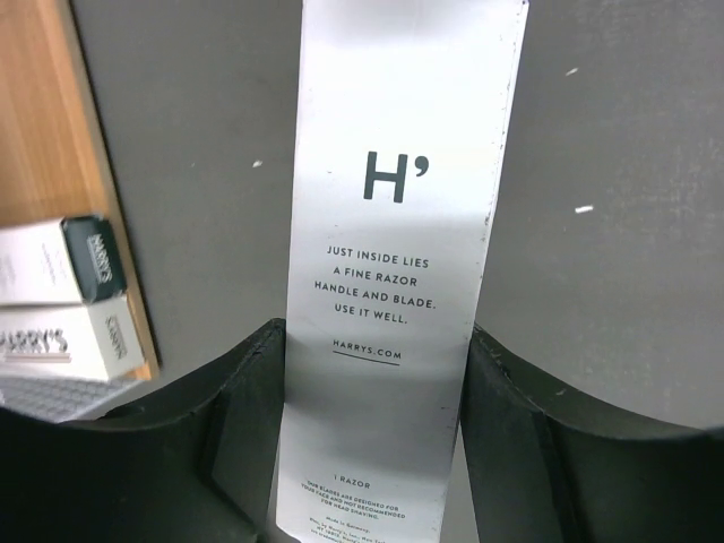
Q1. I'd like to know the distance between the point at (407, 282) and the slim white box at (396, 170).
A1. 2.9 cm

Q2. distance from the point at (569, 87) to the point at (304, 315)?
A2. 16.1 cm

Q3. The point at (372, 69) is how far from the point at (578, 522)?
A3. 10.1 cm

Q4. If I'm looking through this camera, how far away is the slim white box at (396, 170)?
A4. 11.1 cm

